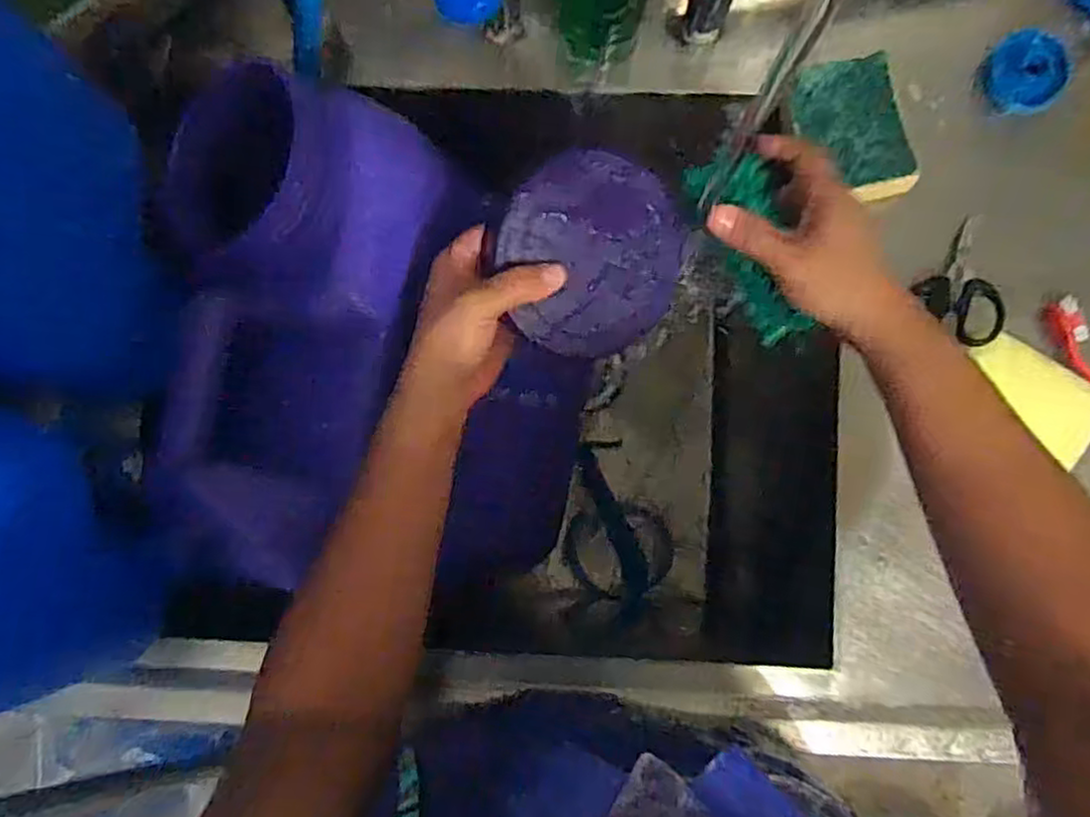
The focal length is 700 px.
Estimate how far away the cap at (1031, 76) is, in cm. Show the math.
Opposite edges: (978, 70), (1071, 70)
Actual span: about 6.8 cm
Span in the image = 1071 - 978 = 93 px
Depth = focal length * actual span / span in the image = 700 * 6.8 / 93 = 51.2 cm
